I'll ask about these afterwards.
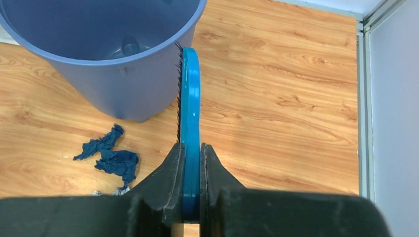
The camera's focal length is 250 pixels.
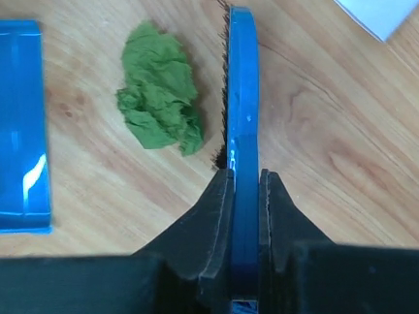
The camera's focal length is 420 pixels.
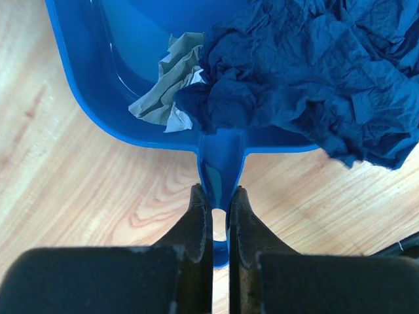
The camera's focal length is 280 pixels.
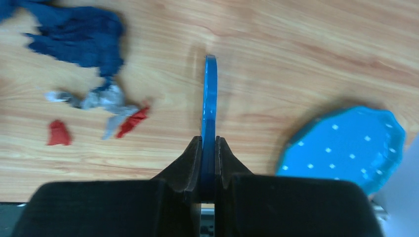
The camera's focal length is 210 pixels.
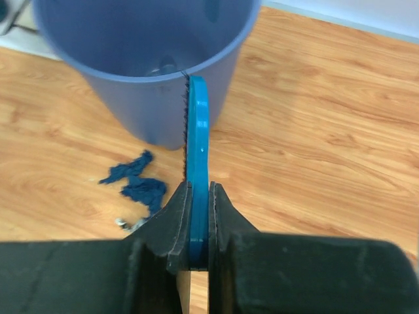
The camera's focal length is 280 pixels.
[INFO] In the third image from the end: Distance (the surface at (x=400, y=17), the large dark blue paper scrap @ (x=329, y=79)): 3 centimeters.
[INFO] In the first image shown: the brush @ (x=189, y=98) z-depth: 13 centimeters.
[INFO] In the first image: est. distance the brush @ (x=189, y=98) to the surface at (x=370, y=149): 59 centimeters.
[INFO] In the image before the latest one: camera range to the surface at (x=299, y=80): 25 centimeters.
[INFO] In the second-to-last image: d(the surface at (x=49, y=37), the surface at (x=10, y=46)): 5 centimeters.
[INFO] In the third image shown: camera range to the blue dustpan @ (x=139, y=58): 12 centimeters.
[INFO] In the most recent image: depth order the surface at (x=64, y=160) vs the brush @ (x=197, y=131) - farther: The surface at (x=64, y=160).
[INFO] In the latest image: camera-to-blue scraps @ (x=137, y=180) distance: 49 centimeters.
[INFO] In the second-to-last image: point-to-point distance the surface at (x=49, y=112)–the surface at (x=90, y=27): 11 centimeters.
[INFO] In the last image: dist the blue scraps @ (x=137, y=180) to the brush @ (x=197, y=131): 38 centimeters.
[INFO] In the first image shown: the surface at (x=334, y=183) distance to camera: 52 centimeters.
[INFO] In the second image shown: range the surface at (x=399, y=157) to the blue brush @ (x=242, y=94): 17 centimeters.
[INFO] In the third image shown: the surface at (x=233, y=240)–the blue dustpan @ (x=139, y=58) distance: 9 centimeters.
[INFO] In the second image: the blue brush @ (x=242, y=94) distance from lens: 13 centimeters.
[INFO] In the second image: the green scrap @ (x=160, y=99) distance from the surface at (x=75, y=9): 7 centimeters.
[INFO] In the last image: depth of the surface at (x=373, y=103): 57 centimeters.
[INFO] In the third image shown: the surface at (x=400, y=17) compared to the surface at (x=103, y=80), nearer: The surface at (x=400, y=17).
